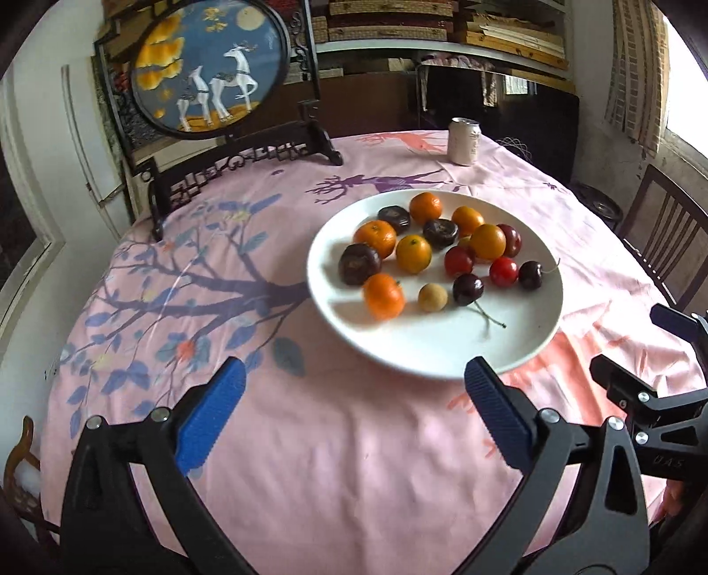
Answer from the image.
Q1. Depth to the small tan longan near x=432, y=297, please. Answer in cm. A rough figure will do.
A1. It's roughly 22 centimetres from the lens.

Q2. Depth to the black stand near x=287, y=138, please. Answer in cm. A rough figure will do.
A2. It's roughly 49 centimetres from the lens.

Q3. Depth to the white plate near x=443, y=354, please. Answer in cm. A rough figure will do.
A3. It's roughly 20 centimetres from the lens.

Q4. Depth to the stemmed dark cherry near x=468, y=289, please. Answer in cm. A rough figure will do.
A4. It's roughly 22 centimetres from the lens.

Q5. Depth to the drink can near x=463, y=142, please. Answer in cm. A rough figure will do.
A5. It's roughly 44 centimetres from the lens.

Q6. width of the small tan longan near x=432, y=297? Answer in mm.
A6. Something like 27 millimetres.

